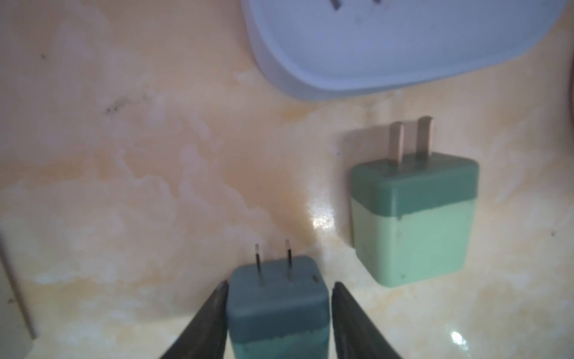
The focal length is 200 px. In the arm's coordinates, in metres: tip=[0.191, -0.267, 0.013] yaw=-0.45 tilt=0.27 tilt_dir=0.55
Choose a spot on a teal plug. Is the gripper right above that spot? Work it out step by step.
Teal plug: at (278, 310)
Spot straight below the gripper: (277, 295)
Gap right in the image ≈ -0.002 m
Gap up in the image ≈ 0.009 m (measured in the arm's xy plane; from this camera angle, the point appears below the landing spot)
Image right, in the arm's axes = (cos(yaw), sin(yaw)) = (cos(-0.45), sin(-0.45)) = (0.900, -0.435)
Image up, in the arm's axes = (-sin(yaw), cos(yaw)) = (0.435, 0.900)
Move = gap right * image right + gap up * image up = -0.002 * (0.900, -0.435) + 0.009 * (0.435, 0.900) = (0.002, 0.009) m
Target = tip + move = (0.191, -0.267) + (0.002, 0.009) = (0.193, -0.258) m
Length of the move = sqrt(0.002^2 + 0.009^2) = 0.009 m
Lined up (within 0.02 m)? 0.009 < 0.02, so yes
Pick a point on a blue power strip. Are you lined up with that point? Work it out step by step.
Blue power strip: at (388, 40)
Spot straight below the gripper: (277, 295)
Gap right in the image ≈ 0.026 m
Gap up in the image ≈ 0.093 m
Image right, in the arm's axes = (cos(yaw), sin(yaw)) = (cos(-0.45), sin(-0.45)) = (0.900, -0.435)
Image up, in the arm's axes = (-sin(yaw), cos(yaw)) = (0.435, 0.900)
Move = gap right * image right + gap up * image up = 0.026 * (0.900, -0.435) + 0.093 * (0.435, 0.900) = (0.064, 0.072) m
Target = tip + move = (0.191, -0.267) + (0.064, 0.072) = (0.255, -0.195) m
Length of the move = sqrt(0.064^2 + 0.072^2) = 0.096 m
Lined up (within 0.02 m)? 0.096 >= 0.02, so no
